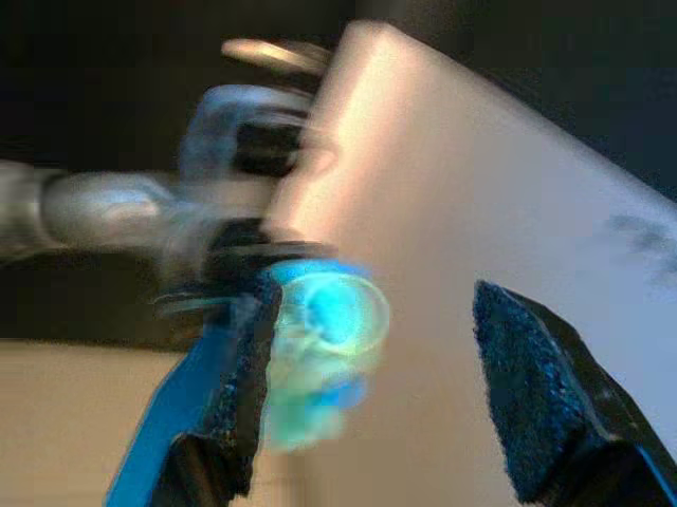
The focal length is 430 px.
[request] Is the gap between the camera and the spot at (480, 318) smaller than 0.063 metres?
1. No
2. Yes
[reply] 1. No
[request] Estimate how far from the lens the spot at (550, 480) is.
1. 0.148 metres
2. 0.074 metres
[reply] 2. 0.074 metres
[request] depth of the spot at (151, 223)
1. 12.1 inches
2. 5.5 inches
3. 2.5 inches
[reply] 1. 12.1 inches
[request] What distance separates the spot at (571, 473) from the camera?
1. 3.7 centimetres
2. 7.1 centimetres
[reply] 2. 7.1 centimetres
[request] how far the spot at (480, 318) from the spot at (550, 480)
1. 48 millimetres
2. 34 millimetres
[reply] 1. 48 millimetres
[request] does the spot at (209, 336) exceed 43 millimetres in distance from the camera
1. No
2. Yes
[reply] 2. Yes
